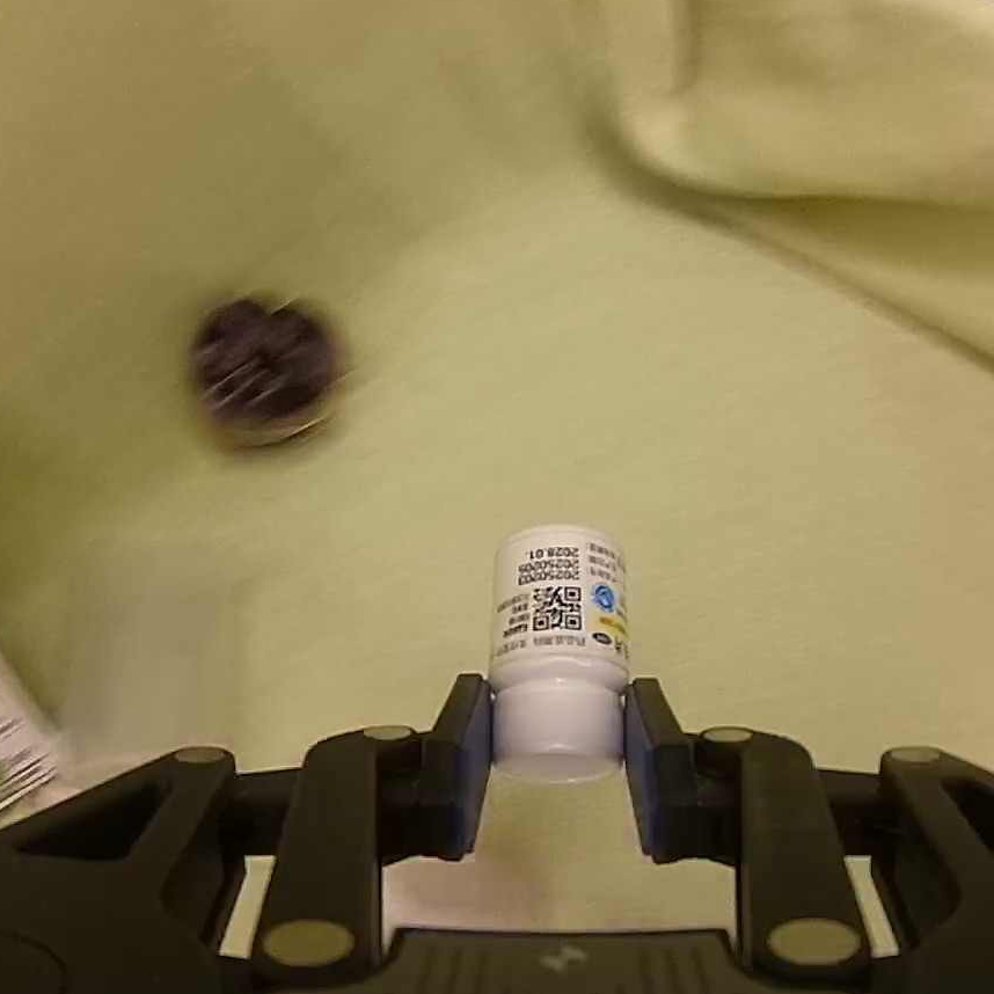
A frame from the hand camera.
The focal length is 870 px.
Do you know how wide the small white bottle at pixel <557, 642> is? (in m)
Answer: About 0.020m
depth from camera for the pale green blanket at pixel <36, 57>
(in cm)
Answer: About 16.3cm
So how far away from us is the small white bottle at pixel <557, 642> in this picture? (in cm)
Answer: About 12.3cm
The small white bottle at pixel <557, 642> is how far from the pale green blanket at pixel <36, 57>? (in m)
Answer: About 0.187m
